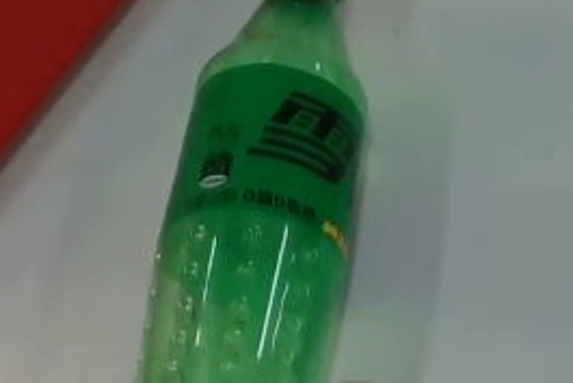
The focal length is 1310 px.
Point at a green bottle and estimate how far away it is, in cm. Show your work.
Location: (249, 280)
Endpoints: (161, 238), (344, 285)
Span in pixels = √((344 − 161)² + (285 − 238)²) = 189 px
Actual span ≈ 5.9 cm
Depth = focal length × actual span / span in pixels = 1310 × 5.9 / 189 = 40.9 cm
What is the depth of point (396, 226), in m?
0.472
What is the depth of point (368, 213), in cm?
47.6
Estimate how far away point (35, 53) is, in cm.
52.7
